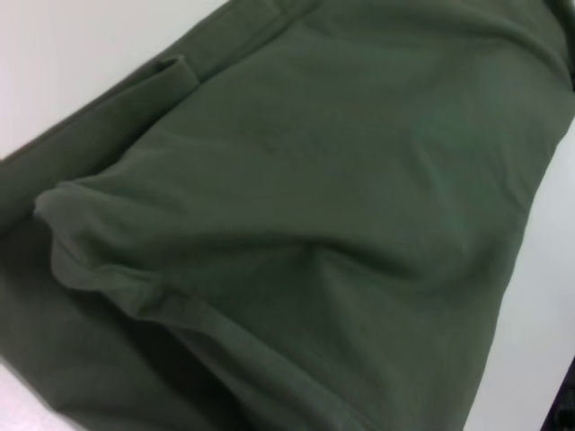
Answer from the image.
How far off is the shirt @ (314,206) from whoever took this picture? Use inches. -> approx. 10.2 in
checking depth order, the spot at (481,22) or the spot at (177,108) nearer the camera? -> the spot at (177,108)
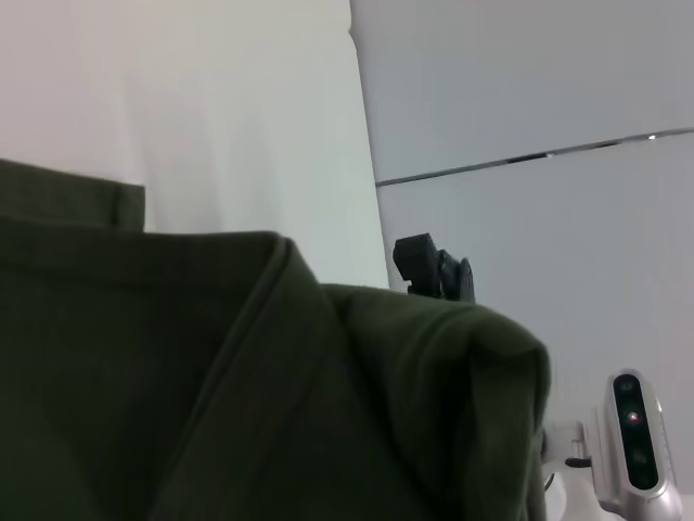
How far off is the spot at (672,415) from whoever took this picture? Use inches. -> approx. 27.0 in
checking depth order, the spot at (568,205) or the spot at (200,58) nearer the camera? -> the spot at (200,58)
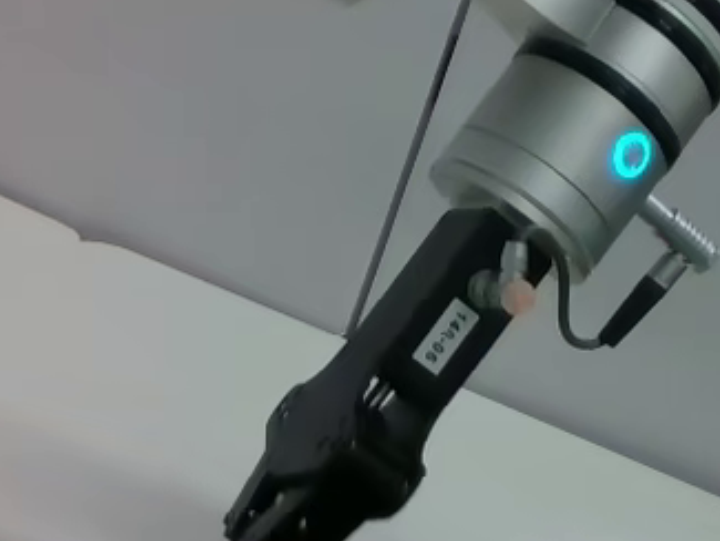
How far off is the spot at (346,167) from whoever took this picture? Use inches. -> approx. 32.4 in
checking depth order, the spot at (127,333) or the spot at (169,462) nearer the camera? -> the spot at (169,462)
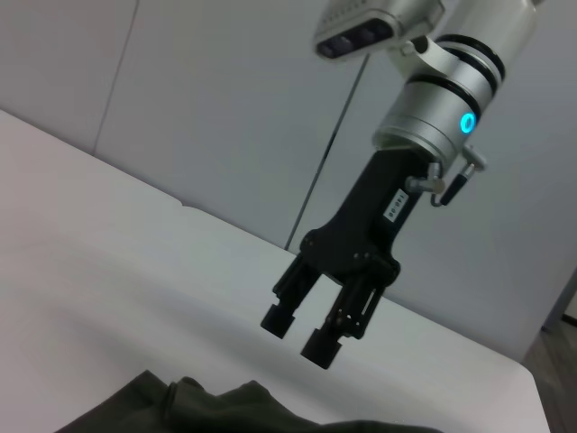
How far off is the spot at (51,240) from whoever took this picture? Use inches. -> approx. 23.6 in
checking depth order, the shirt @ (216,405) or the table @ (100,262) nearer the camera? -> the shirt
